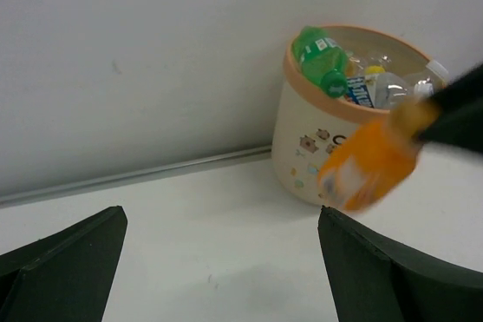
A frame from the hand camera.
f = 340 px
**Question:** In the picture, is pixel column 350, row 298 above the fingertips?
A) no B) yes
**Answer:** A)

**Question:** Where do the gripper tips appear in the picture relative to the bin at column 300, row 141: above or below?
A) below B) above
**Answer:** A)

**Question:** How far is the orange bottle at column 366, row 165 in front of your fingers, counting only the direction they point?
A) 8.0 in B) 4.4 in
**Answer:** B)

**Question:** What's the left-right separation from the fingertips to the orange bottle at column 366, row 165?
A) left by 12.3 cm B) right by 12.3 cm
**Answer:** B)

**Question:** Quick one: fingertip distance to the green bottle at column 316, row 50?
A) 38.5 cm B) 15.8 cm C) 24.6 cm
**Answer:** A)

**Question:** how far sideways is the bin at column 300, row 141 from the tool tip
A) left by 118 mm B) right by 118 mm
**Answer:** B)

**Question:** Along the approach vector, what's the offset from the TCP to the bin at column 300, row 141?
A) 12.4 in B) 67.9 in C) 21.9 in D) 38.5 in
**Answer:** A)

